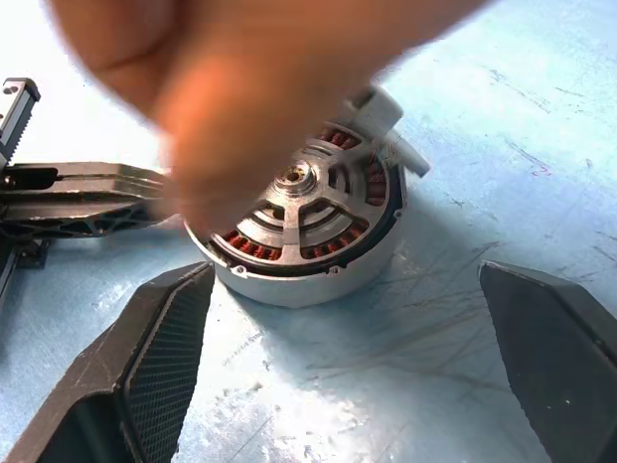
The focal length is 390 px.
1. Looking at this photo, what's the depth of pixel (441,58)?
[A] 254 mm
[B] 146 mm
A
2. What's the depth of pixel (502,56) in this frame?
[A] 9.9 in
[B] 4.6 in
A
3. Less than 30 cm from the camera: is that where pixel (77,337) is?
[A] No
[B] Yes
B
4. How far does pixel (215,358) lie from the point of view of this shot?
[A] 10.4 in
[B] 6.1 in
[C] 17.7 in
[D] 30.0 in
B
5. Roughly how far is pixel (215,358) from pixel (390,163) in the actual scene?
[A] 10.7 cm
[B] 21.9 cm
A
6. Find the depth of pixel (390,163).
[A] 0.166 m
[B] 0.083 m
A
